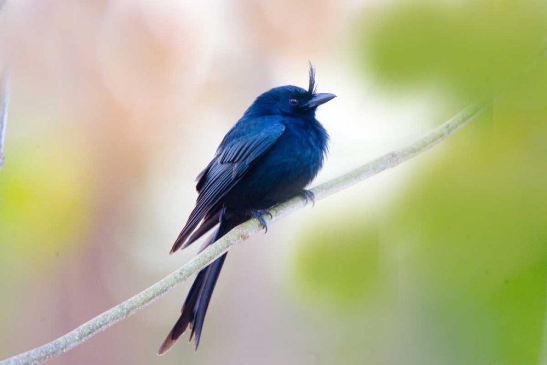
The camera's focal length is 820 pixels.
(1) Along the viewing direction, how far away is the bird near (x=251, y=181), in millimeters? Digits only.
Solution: 625
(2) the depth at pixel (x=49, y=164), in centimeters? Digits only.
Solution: 59.5
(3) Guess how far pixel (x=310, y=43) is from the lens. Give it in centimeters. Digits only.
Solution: 62.8
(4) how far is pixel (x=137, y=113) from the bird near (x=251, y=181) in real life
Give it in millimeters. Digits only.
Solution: 101
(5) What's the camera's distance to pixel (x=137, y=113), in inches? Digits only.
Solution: 24.6
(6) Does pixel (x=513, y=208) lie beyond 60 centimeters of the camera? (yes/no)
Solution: No.
